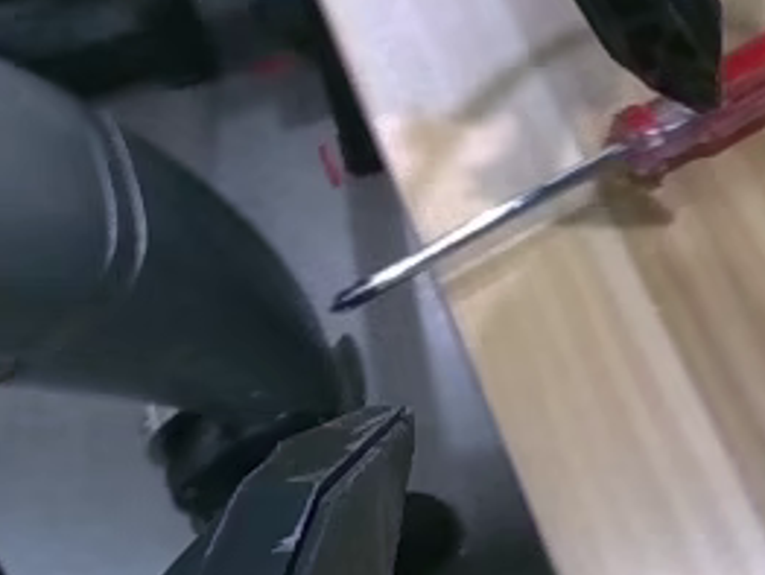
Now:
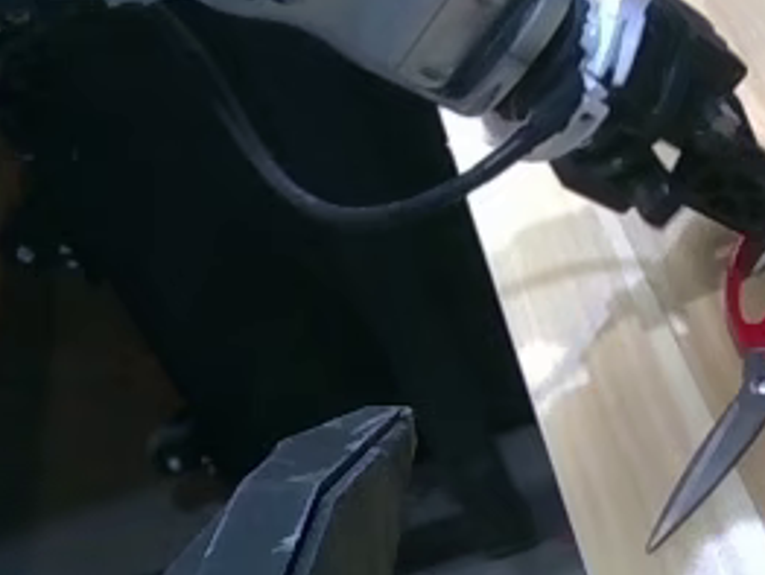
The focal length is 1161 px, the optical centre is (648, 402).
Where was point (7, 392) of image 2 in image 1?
out of view
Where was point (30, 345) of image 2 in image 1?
out of view
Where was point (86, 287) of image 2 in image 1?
out of view
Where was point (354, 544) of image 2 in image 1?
on the gripper
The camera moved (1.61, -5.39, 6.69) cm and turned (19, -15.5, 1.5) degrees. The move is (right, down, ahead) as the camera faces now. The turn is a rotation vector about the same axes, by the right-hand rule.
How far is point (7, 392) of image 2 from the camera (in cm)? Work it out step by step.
Same point in image 1: out of view, so can't triangulate
Depth: about 137.1 cm
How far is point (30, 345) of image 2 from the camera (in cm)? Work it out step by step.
Same point in image 1: out of view, so can't triangulate
Depth: about 142.4 cm
